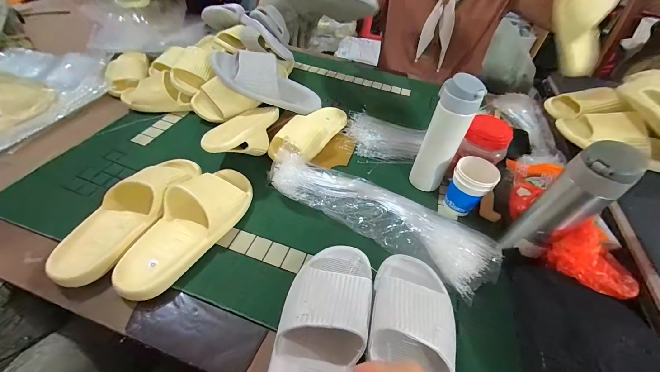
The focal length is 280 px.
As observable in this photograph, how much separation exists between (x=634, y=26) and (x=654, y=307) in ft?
4.869

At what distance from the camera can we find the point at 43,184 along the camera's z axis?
1.886ft

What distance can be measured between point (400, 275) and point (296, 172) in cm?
25.9

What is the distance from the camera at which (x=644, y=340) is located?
343 mm

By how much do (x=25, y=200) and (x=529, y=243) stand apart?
3.031ft

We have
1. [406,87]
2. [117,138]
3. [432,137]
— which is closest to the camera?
[432,137]

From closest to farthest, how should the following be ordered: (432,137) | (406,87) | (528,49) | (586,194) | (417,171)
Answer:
(586,194)
(432,137)
(417,171)
(406,87)
(528,49)

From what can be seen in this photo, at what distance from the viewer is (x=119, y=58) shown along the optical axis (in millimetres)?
821

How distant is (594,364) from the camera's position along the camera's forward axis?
0.305m

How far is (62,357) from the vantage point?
0.403m

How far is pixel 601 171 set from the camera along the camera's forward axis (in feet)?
1.132

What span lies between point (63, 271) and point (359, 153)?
0.548 m

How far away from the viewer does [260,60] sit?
0.643 metres

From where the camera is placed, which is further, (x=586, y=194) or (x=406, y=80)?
(x=406, y=80)

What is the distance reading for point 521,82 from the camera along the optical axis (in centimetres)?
123.1

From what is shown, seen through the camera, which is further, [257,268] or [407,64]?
[407,64]

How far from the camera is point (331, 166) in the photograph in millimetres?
624

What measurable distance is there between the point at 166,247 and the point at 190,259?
0.039 meters

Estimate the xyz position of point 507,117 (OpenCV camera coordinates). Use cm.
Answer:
(53.5, -20.7, 85.6)

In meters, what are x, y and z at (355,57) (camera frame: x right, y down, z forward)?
(0.214, -1.097, 2.418)

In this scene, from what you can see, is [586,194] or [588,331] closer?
[588,331]

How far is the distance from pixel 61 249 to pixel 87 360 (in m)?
0.167

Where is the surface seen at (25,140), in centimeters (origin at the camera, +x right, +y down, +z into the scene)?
(-67.5, -10.1, 63.0)
